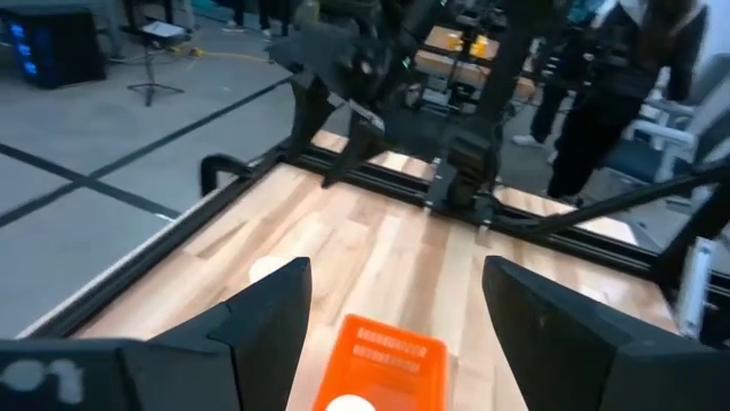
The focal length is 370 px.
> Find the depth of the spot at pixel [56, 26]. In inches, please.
100.1
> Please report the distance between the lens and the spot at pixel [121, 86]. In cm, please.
290.1
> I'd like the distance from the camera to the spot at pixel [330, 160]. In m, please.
0.764
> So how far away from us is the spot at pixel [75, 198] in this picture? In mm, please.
1765
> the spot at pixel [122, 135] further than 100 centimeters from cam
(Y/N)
Y
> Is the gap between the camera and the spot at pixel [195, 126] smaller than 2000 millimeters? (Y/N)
N
